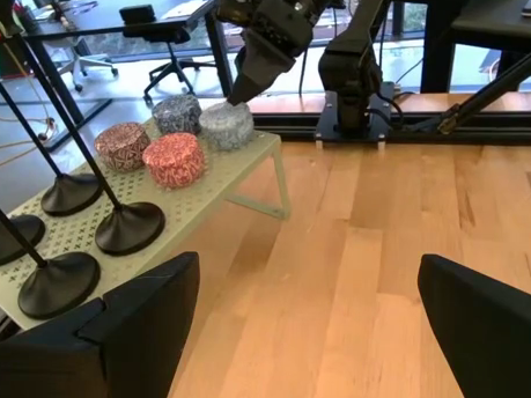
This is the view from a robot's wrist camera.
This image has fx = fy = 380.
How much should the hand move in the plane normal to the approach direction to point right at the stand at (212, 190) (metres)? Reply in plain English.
Aligning the claw with the stand at (212, 190) in gripper coordinates takes 0.08 metres left and 0.07 metres down.
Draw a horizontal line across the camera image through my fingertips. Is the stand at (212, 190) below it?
No.
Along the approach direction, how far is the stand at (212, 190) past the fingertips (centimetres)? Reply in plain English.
The gripper's remaining advance to be level with the stand at (212, 190) is 29 centimetres.
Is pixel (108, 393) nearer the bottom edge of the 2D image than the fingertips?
Yes.
